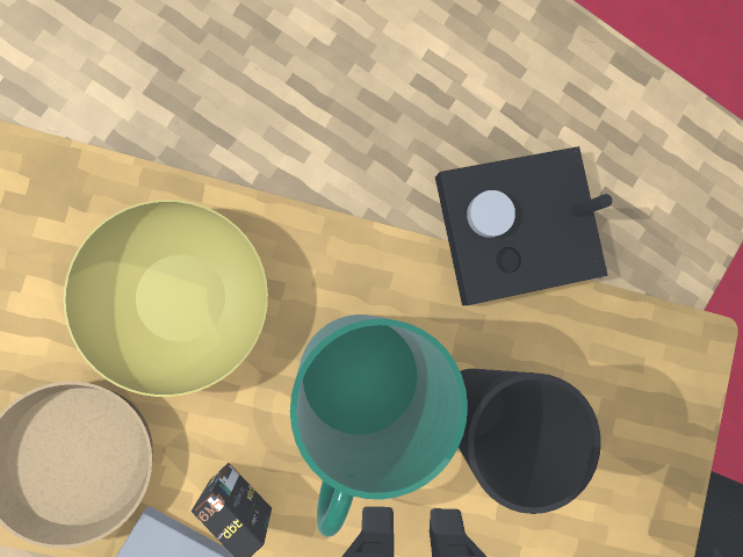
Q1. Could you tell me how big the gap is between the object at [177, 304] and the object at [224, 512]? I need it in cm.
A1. 5.3 centimeters

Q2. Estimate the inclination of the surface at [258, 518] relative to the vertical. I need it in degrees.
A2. 0°

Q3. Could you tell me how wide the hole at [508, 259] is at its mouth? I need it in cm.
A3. 1.8 centimeters

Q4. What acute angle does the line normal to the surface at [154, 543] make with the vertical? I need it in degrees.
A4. 0°

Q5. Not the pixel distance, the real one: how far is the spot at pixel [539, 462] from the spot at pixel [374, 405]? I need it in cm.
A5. 10.8 centimeters

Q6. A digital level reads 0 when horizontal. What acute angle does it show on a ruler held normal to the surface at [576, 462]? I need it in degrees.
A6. 6°

